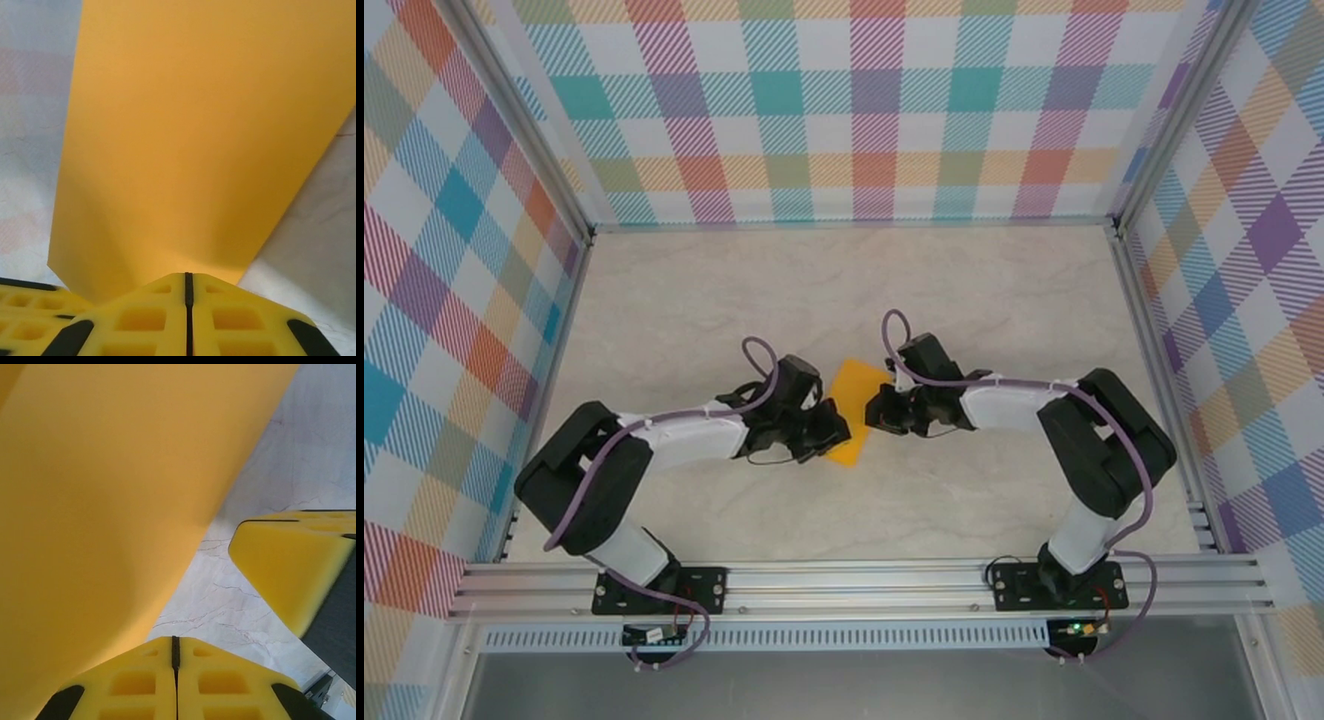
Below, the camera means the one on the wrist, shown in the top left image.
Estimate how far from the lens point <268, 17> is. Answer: 7 centimetres
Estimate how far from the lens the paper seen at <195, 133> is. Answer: 10 centimetres
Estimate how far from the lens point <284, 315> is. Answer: 6 centimetres
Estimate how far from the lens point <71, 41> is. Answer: 15 centimetres
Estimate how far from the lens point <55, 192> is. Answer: 20 centimetres
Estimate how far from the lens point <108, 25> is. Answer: 10 centimetres
